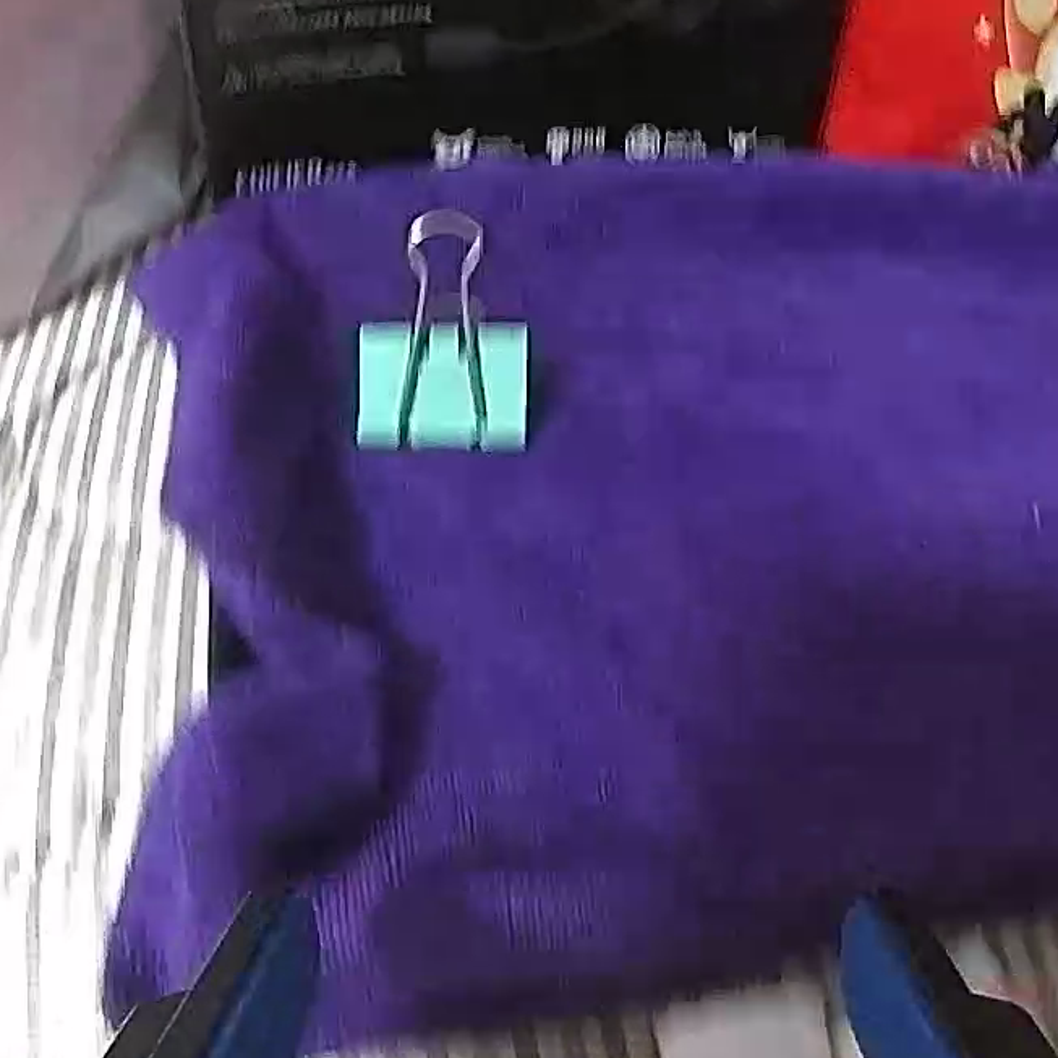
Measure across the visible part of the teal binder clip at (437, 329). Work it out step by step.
True span ≈ 4.0 cm
Edges: (362, 328), (527, 331)
Span in pixels = √((527 − 362)² + (331 − 328)²) = 165 px
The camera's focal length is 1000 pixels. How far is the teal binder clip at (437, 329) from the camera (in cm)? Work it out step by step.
Distance = focal length × true span / span in pixels = 1000 × 4.0 / 165 = 24.2 cm
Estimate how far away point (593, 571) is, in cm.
21.8
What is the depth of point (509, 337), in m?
0.230
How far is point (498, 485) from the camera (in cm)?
23.0
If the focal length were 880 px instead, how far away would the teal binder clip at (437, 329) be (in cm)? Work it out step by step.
Distance = focal length × true span / span in pixels = 880 × 4.0 / 165 = 21.3 cm
